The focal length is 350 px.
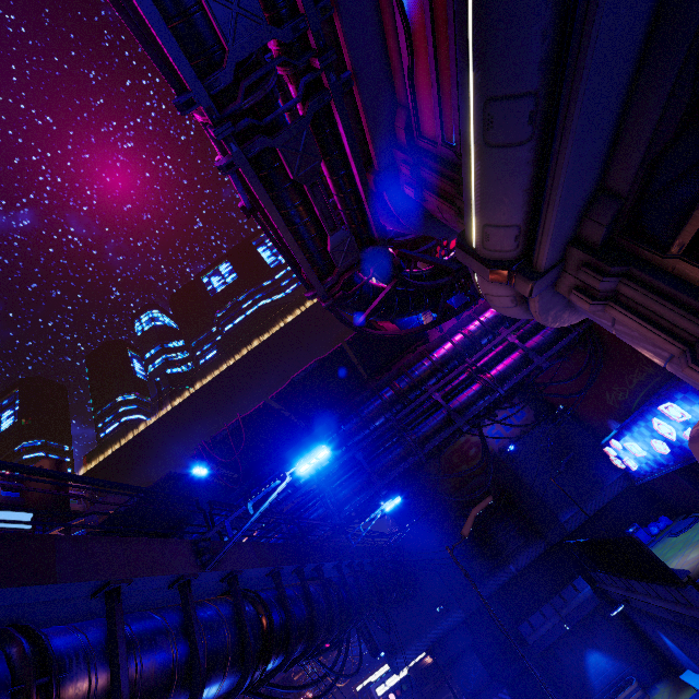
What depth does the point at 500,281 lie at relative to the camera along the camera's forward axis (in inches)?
251

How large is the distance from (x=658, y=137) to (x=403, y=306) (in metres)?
9.33

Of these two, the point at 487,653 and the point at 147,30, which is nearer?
the point at 147,30

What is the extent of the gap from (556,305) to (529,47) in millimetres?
4843

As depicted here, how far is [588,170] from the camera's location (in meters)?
4.47

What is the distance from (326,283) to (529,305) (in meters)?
5.05

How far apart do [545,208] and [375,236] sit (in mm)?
5279

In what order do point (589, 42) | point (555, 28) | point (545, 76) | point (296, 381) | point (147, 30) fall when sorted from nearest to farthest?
1. point (589, 42)
2. point (555, 28)
3. point (545, 76)
4. point (147, 30)
5. point (296, 381)

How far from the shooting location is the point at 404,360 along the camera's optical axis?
1944 cm

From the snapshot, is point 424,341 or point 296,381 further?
point 424,341

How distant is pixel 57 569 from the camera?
454 cm

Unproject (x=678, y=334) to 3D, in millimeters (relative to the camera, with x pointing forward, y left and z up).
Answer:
(5062, -4770, 214)

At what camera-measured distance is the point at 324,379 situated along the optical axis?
57.1 feet

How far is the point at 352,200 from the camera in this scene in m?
8.72

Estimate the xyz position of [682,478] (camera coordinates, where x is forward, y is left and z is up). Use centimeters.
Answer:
(1992, -1896, -738)

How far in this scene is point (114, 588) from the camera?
5.15 metres

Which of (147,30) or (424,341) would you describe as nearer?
(147,30)

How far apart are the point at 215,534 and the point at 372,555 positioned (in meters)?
8.30

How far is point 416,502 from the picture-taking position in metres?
28.5

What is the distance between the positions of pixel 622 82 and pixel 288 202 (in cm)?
607

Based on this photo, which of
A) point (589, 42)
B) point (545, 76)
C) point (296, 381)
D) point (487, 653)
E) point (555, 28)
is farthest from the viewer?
point (487, 653)

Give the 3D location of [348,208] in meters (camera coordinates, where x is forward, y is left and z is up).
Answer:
(8.89, 0.01, 3.60)

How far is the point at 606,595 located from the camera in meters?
20.9
